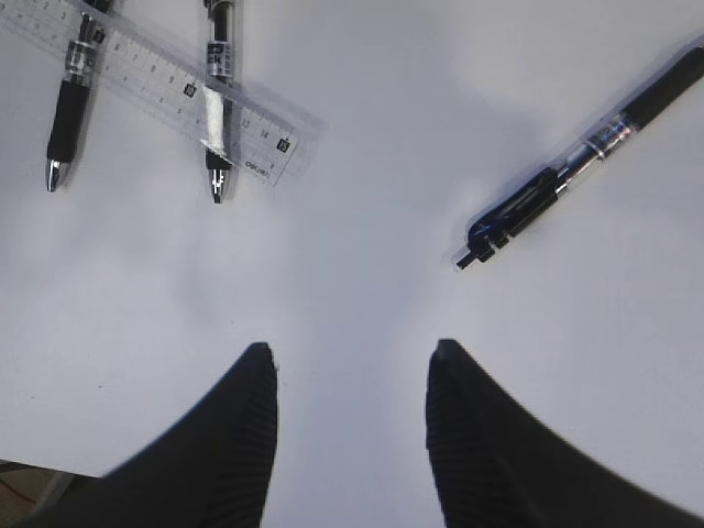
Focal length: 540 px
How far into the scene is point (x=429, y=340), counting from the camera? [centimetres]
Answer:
Approximately 25.5 centimetres
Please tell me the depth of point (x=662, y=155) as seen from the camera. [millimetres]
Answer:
Approximately 232 millimetres
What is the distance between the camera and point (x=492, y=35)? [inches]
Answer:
Approximately 9.3 inches
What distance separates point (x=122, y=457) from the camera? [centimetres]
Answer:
Approximately 28.5 centimetres
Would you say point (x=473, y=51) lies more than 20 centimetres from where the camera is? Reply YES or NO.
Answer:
YES
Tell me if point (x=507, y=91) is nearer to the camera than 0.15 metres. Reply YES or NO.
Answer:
NO
